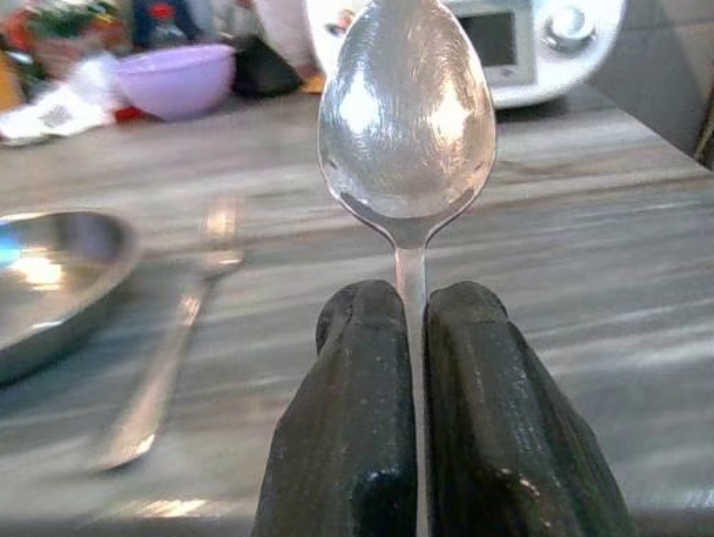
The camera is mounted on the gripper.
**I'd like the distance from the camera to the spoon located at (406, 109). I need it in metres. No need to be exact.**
It's about 0.12 m away.

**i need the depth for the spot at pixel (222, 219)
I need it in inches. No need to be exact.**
15 in.

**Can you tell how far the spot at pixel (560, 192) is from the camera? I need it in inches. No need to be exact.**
It's 14 in away.

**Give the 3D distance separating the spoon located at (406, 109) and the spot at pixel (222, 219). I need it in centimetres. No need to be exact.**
My estimate is 28 cm.

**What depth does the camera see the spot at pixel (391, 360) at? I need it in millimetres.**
Looks like 72 mm.

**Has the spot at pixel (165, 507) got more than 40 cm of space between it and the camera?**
nope

